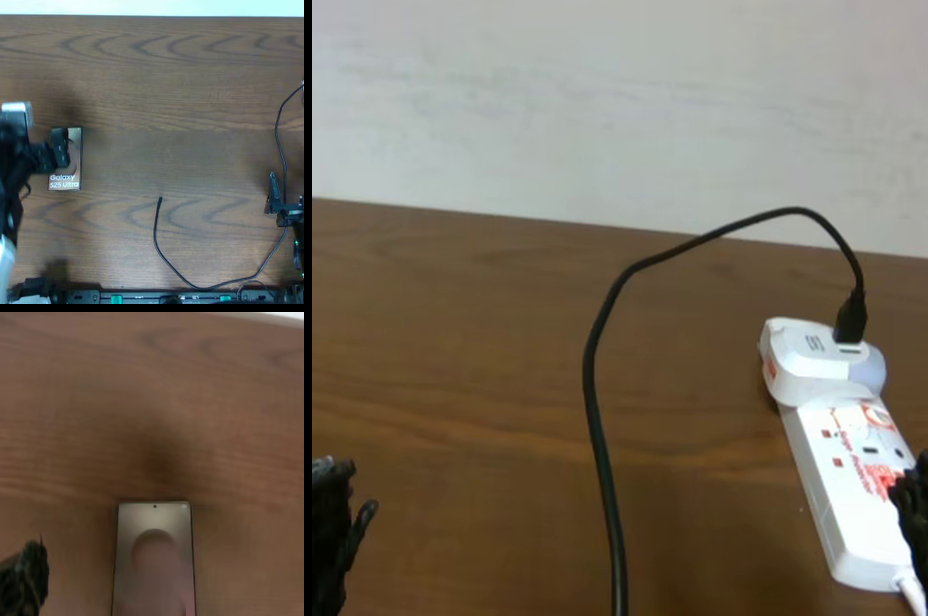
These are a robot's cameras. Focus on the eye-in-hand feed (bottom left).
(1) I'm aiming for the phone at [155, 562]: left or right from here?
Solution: Left.
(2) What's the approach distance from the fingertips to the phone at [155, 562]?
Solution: 14.5cm.
